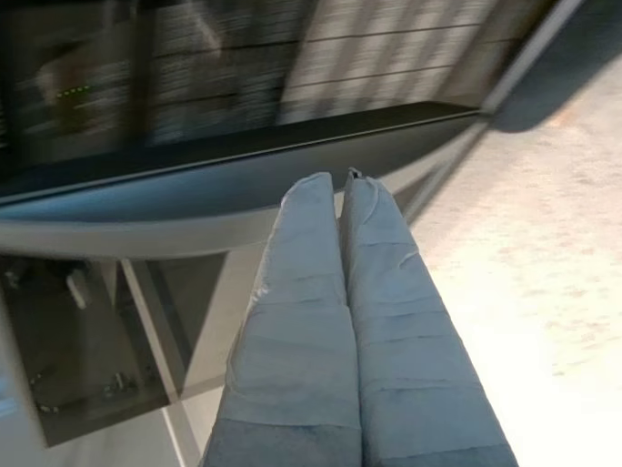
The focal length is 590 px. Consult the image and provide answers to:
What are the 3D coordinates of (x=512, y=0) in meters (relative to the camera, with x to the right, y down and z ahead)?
(0.080, -0.094, 0.237)

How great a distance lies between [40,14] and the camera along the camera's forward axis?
0.146m

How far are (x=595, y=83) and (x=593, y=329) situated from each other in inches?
4.94

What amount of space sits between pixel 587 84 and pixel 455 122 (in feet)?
0.203

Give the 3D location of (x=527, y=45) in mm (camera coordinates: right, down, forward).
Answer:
(100, -88, 276)

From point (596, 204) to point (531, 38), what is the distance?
86mm

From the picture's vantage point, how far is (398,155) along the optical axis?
293mm

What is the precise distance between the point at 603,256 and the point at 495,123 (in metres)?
0.090

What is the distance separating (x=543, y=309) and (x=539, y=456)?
101mm

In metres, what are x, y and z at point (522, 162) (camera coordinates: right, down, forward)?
(0.113, -0.039, 0.322)

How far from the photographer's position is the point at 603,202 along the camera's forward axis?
28.8 centimetres

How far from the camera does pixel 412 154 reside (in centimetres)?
29.9

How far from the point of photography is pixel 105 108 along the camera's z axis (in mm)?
187

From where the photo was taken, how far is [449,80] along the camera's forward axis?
10.73 inches

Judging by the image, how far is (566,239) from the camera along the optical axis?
0.311 m

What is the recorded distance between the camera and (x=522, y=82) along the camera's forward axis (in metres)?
0.291

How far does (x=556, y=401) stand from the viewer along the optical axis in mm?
346
